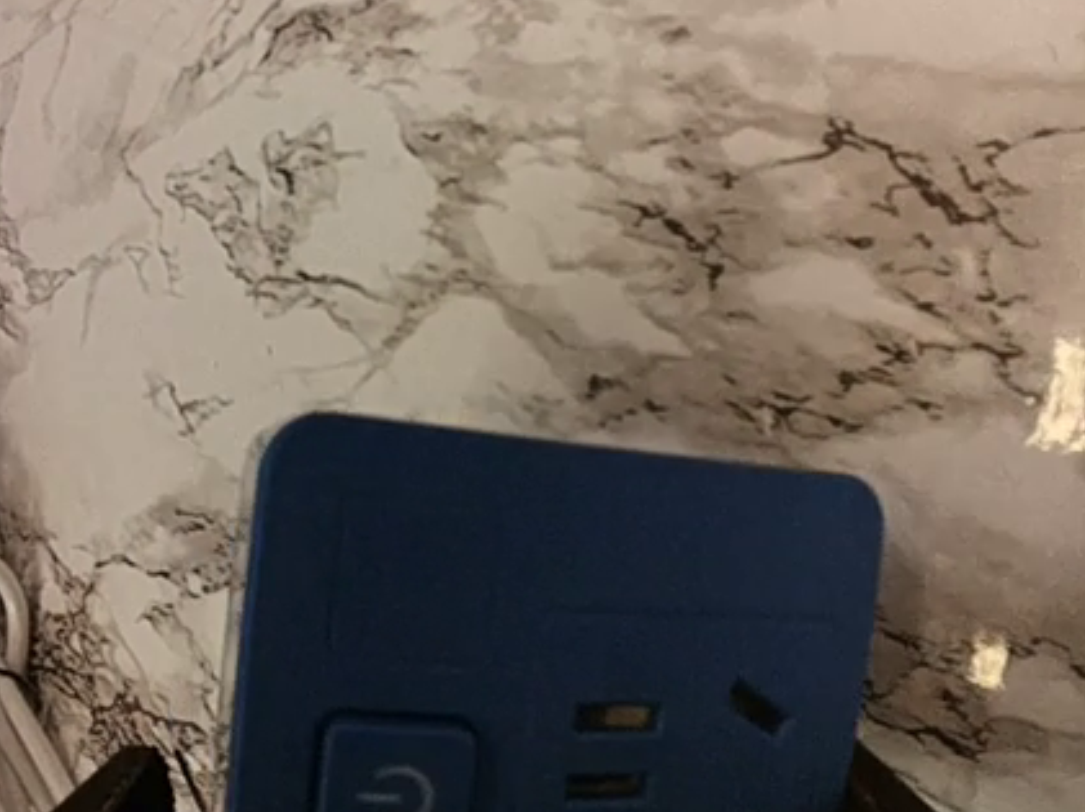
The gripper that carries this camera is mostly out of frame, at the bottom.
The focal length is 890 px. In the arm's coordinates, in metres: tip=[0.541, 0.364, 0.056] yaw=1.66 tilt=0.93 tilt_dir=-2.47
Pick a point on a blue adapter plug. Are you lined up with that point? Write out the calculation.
Blue adapter plug: pixel (547, 679)
Going straight down, the gripper lands at: (471, 795)
Gap right in the picture: about 0.018 m
Gap up in the picture: about 0.015 m
Picture right, in the arm's axes = (cos(yaw), sin(yaw)) = (cos(1.66), sin(1.66)) = (-0.089, 0.996)
Picture up, in the arm's axes = (-sin(yaw), cos(yaw)) = (-0.996, -0.089)
Move = gap right * picture right + gap up * picture up = 0.018 * (-0.089, 0.996) + 0.015 * (-0.996, -0.089) = (-0.017, 0.017) m
Target = tip + move = (0.541, 0.364) + (-0.017, 0.017) = (0.524, 0.381) m
Distance to move = sqrt((-0.017)^2 + 0.017^2) = 0.024 m
Lined up (within 0.02 m)? 0.024 >= 0.02, so no
